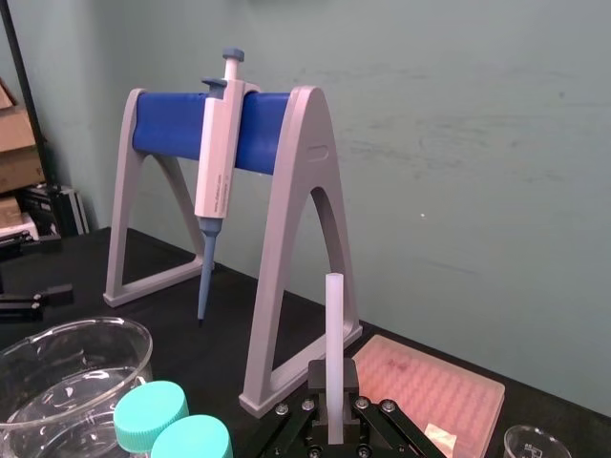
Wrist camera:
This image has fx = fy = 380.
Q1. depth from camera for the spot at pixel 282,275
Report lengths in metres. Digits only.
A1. 0.307

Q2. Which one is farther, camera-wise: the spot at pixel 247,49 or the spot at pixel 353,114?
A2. spot at pixel 247,49

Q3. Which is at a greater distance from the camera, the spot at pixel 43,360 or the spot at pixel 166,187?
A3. spot at pixel 166,187

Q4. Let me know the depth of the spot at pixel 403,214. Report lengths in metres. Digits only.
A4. 0.694

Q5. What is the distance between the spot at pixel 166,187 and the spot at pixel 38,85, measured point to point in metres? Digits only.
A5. 0.865

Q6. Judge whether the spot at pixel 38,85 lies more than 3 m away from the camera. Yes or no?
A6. no

